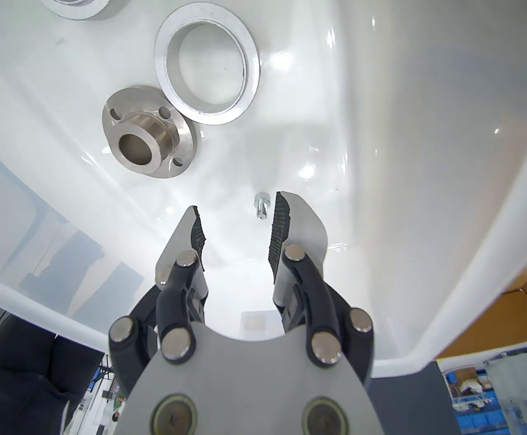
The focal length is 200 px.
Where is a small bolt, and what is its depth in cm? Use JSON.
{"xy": [261, 205], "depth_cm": 15.7}
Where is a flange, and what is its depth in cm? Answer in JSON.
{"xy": [148, 131], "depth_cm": 10.3}
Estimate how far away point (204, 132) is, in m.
0.126
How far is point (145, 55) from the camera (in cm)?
9.9
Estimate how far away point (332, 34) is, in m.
0.087
